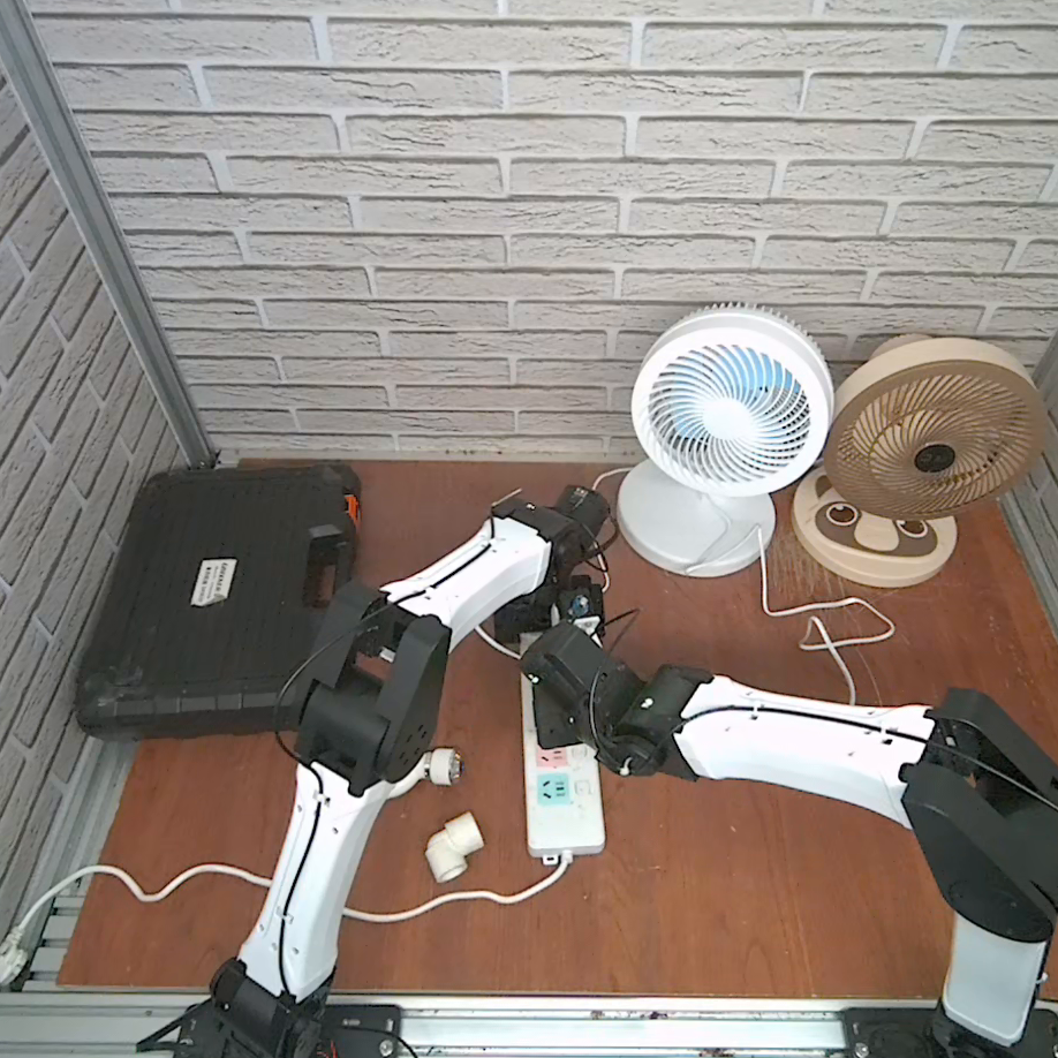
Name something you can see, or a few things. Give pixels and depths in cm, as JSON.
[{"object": "white desk fan", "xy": [730, 402], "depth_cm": 90.8}, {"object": "white pipe elbow fitting", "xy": [450, 851], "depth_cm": 84.5}, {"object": "black plastic tool case", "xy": [224, 590], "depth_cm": 98.5}, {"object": "beige bear desk fan", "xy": [924, 436], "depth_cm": 92.3}]
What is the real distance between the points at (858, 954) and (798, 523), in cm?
53.8
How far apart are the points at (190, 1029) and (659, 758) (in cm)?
51.2
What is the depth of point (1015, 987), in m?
0.577
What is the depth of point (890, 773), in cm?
49.9
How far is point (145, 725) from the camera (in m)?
0.912
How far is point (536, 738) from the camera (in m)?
0.800
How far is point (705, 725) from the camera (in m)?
0.602
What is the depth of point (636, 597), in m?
1.079
